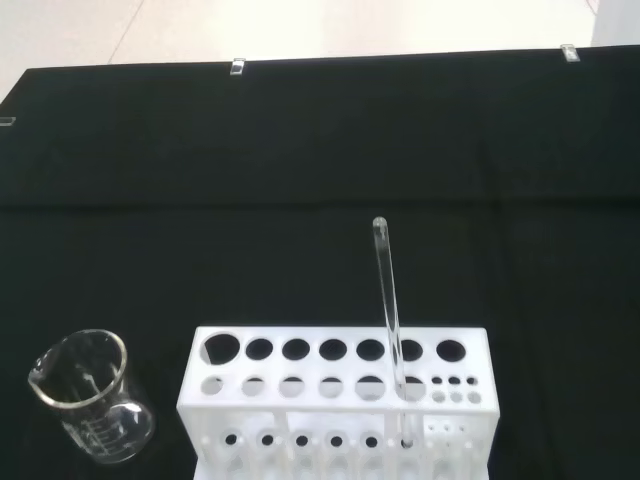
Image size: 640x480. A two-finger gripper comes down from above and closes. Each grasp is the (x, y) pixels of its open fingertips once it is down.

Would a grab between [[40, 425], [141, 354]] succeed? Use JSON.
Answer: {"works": true}

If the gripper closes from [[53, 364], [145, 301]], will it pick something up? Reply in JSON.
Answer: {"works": false, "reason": "finger_hits_object"}

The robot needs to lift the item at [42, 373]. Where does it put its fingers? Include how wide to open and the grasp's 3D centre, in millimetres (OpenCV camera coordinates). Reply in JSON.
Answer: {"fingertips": [[35, 423], [144, 355]], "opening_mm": 90, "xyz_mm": [-179, 115, 478]}

